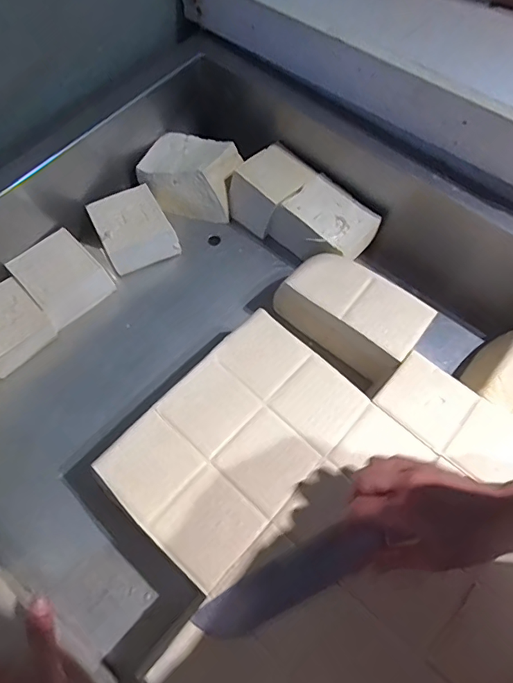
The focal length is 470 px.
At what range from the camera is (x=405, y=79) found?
527 mm

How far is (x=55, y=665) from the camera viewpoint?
36.9 cm

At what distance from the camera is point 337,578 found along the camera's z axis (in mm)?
434

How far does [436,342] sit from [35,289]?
525mm

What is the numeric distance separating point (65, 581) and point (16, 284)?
35.8 cm

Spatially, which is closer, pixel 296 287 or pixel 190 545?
pixel 190 545

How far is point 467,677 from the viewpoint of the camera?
0.400 meters

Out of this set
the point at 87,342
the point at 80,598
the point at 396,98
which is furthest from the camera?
the point at 87,342

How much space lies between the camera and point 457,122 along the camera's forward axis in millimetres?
525

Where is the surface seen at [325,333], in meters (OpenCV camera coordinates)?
(0.087, -0.010, 0.600)

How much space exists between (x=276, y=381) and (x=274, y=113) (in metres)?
0.390

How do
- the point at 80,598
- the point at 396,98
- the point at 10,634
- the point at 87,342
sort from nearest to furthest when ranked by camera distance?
the point at 10,634
the point at 80,598
the point at 396,98
the point at 87,342

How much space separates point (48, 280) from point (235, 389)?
289 mm

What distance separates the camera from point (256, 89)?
64.7 cm

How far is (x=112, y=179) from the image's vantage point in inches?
26.59

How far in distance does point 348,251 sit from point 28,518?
49.5 cm

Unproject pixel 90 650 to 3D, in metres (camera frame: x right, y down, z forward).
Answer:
(-0.167, 0.311, 0.476)

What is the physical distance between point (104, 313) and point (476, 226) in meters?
0.482

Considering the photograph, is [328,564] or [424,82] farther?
[424,82]

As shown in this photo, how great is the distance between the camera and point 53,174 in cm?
63.8

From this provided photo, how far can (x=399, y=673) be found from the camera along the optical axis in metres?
0.404

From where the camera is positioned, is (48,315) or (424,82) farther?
(48,315)

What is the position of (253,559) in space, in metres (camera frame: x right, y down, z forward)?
(-0.003, 0.201, 0.437)
